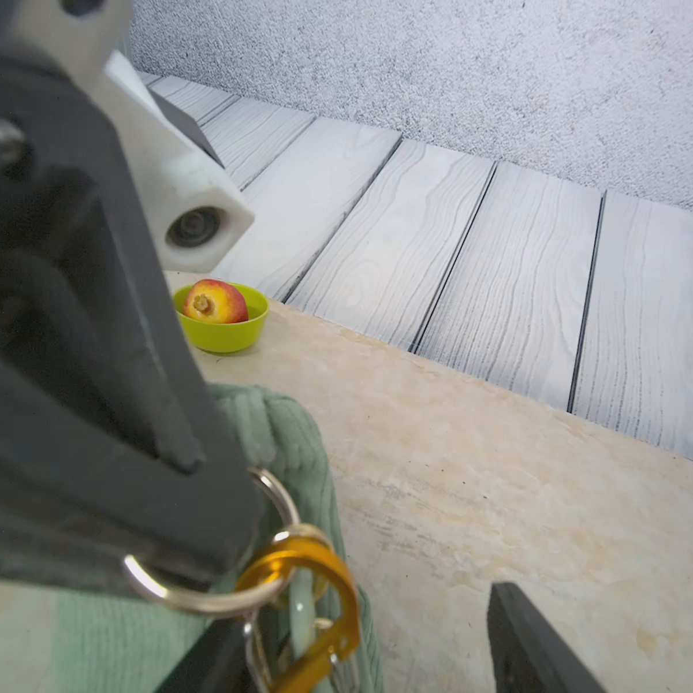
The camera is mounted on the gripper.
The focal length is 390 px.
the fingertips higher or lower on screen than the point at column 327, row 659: Higher.
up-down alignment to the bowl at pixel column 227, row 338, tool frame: Down by 7 centimetres.
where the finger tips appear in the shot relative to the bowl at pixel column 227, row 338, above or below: Below.
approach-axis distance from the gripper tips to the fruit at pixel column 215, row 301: 33 centimetres.
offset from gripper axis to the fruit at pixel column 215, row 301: Left by 17 centimetres, down by 4 centimetres.
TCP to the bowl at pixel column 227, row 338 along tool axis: 32 centimetres.
